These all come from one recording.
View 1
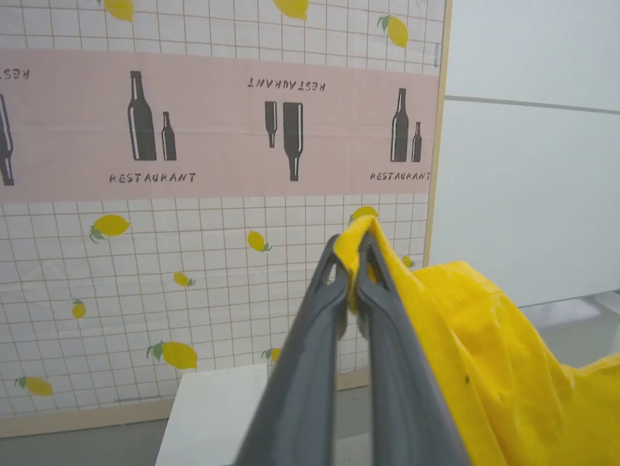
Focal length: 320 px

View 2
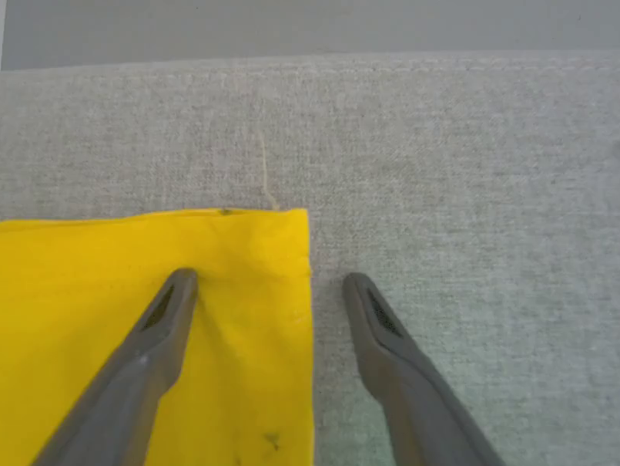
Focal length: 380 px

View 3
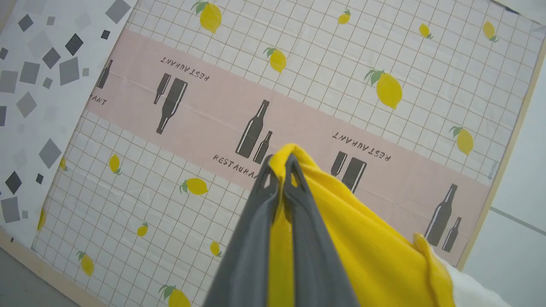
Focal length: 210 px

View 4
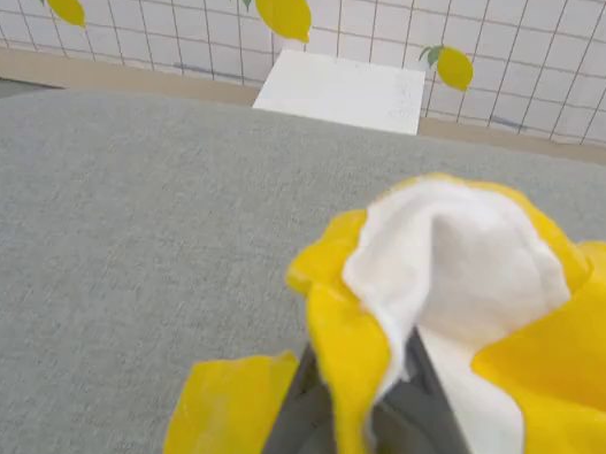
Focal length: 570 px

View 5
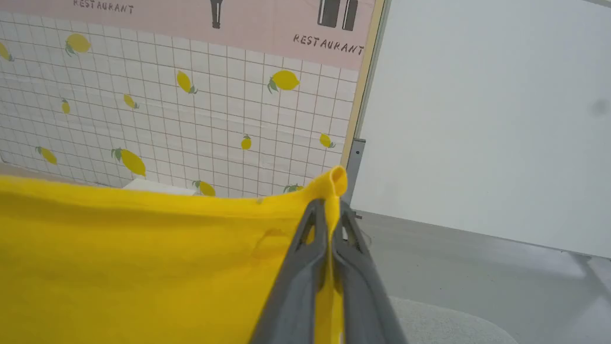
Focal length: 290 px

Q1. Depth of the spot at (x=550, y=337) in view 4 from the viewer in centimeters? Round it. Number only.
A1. 13

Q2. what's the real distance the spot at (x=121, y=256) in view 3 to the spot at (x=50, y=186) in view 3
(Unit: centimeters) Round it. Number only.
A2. 35

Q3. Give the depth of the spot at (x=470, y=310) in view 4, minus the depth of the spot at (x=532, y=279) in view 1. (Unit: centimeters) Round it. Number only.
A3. -110

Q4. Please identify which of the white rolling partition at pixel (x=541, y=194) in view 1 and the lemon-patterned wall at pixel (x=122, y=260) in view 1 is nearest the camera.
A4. lemon-patterned wall

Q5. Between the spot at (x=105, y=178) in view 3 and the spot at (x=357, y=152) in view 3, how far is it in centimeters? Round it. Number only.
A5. 80

